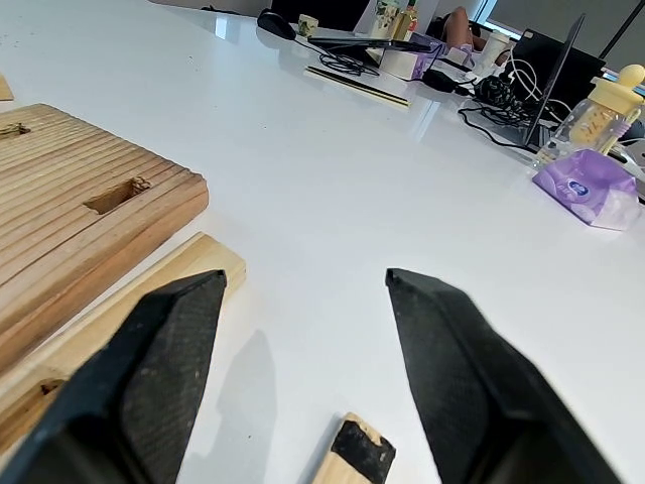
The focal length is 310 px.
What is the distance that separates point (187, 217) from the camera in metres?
0.191

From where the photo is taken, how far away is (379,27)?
83.6 cm

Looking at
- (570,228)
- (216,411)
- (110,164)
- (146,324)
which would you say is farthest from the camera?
(570,228)

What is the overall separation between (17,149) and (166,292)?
0.167 metres

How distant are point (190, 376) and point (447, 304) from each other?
0.213ft

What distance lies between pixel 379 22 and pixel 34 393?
40.45 inches

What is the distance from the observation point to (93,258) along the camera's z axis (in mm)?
131

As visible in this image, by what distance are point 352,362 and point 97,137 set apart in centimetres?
20.4

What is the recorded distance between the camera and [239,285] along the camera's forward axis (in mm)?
171

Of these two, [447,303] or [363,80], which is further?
[363,80]

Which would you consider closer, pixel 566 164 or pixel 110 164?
pixel 110 164

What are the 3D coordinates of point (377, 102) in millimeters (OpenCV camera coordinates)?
(107, -283, 553)

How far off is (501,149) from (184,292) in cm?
66.6

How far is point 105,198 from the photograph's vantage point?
16.0 cm

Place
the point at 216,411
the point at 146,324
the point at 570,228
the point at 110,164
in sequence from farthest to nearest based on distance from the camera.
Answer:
1. the point at 570,228
2. the point at 110,164
3. the point at 216,411
4. the point at 146,324

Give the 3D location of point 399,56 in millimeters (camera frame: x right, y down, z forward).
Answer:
(202, -503, 762)

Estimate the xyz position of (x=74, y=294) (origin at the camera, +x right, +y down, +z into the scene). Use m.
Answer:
(-0.101, 0.015, 0.126)

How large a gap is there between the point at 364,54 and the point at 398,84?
137mm

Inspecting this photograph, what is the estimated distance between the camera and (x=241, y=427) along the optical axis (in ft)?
0.420

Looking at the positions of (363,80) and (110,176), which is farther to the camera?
(363,80)

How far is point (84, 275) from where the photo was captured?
0.128 metres

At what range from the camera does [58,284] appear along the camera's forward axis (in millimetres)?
119

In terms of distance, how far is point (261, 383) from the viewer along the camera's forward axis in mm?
142
